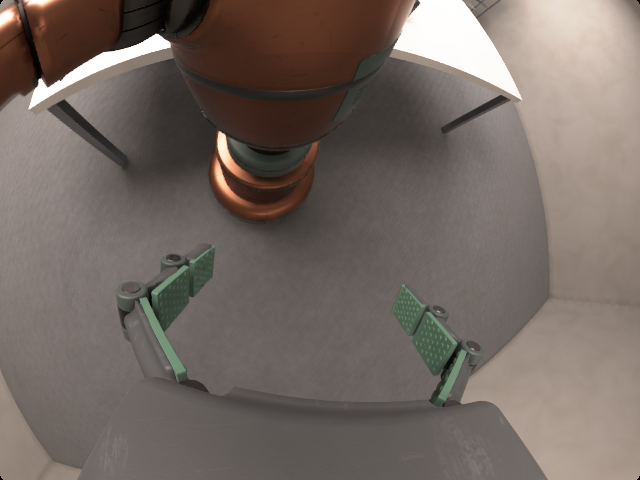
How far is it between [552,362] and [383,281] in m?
1.986

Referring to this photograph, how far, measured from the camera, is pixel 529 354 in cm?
154.5

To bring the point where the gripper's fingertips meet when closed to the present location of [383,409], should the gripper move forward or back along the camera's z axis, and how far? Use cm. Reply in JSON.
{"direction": "back", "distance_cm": 12.1}

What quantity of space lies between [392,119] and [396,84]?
379mm

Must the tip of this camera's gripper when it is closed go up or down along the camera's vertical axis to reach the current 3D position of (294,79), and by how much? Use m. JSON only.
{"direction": "up", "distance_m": 0.226}

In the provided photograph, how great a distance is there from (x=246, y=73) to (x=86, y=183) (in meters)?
1.449

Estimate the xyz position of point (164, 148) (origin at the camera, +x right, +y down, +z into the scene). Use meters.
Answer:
(-0.858, -0.505, 1.062)

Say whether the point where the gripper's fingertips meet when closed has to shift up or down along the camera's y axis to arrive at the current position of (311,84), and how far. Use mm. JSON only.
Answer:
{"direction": "up", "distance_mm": 229}

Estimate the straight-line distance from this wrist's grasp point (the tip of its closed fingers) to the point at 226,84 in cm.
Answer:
27.5

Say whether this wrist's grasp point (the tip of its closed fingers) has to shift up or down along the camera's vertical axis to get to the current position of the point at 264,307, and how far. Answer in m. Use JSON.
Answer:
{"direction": "down", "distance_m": 0.324}

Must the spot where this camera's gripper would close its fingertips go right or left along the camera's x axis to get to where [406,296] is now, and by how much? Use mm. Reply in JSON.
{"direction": "right", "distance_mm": 70}

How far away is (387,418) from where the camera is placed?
39mm

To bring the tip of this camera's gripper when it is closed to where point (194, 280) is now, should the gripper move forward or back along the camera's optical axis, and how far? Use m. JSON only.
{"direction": "back", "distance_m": 0.040}

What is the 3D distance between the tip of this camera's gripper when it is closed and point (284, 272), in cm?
109.7

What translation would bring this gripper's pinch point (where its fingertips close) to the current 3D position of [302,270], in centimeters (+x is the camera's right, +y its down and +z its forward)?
(-8.5, 13.3, 110.2)

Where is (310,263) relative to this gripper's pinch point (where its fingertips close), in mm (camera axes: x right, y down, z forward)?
(-43, 96, 1117)

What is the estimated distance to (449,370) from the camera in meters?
0.084

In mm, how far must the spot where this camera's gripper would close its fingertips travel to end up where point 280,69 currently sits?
238

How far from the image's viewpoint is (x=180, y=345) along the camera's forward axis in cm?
105.1

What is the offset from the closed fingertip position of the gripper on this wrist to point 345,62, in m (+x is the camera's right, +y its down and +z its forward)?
(0.040, -0.249, 0.070)
